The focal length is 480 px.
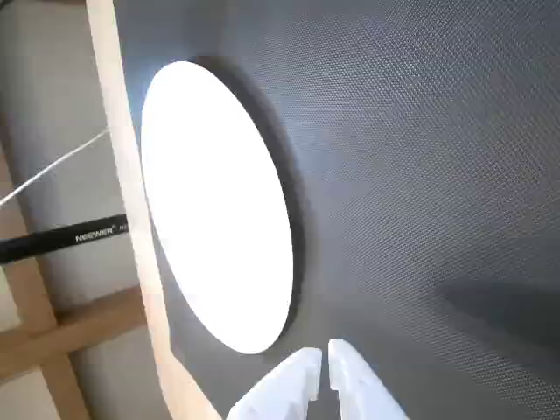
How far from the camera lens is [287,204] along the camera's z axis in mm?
189

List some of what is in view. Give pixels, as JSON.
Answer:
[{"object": "plate", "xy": [214, 202]}]
